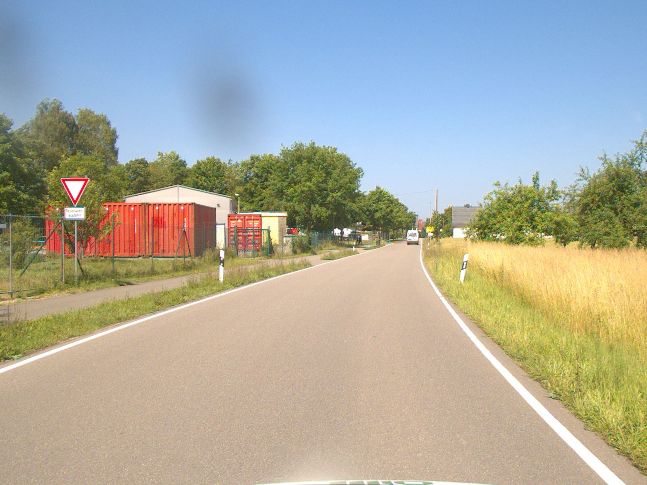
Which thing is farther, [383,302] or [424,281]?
[424,281]

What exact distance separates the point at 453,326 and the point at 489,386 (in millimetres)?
4564

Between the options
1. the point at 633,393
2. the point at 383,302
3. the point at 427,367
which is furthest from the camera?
the point at 383,302

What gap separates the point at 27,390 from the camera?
6525 millimetres

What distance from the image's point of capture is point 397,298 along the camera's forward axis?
1637 cm

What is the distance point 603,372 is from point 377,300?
938 centimetres

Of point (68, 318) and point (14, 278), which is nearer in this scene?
point (68, 318)

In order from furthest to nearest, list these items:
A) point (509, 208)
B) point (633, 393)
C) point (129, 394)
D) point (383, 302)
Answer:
point (509, 208)
point (383, 302)
point (129, 394)
point (633, 393)

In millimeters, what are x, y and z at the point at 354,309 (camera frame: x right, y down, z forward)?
(645, 1341, 13683)

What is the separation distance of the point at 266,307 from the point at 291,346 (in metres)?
5.14

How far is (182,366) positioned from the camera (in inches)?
305

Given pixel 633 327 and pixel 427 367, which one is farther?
pixel 633 327

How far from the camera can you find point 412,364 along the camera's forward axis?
25.9 feet

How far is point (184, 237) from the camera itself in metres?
32.8

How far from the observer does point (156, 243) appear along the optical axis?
32.9 m

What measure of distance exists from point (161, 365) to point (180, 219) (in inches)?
1016

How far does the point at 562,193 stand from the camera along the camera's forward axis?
165ft

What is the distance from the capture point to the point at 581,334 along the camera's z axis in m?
9.72

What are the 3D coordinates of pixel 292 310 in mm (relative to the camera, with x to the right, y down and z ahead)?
(-639, 1340, 13550)

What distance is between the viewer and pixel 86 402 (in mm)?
6071

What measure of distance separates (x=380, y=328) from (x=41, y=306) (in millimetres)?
7741

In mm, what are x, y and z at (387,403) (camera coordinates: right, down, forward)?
(582, 1398, 5930)

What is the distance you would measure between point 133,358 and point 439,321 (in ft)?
19.1
